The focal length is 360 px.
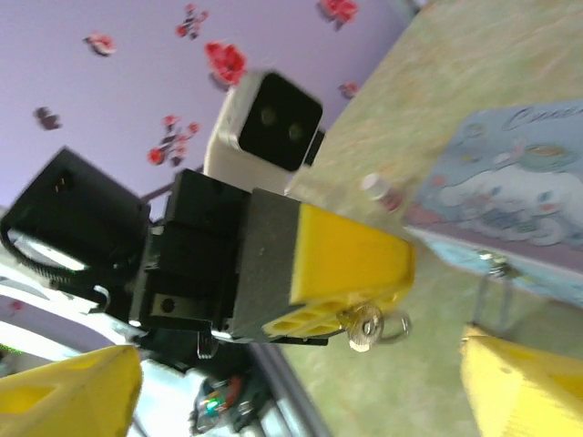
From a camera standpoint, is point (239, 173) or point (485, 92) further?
point (485, 92)

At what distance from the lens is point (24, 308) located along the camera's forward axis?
0.625 m

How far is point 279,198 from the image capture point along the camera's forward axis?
0.133m

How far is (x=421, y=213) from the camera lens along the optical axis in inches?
11.88

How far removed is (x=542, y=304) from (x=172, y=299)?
265 mm

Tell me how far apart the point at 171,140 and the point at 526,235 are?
0.637 metres

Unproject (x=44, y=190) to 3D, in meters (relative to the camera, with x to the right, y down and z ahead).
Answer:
(-0.127, -0.014, 0.178)

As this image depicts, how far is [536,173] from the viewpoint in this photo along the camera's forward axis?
9.51 inches

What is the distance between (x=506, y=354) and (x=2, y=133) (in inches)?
30.59

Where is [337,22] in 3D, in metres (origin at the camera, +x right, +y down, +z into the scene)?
(0.095, -0.429, 0.767)

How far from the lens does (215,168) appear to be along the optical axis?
178mm

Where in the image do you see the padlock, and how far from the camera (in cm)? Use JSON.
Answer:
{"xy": [366, 326], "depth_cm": 12.0}

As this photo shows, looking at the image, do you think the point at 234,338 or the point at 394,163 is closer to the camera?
the point at 234,338

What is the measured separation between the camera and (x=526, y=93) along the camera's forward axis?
0.392 meters

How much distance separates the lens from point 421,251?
376 millimetres

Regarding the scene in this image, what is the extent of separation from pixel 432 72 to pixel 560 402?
0.598 m

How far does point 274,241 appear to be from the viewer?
0.128 m

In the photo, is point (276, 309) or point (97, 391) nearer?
point (97, 391)
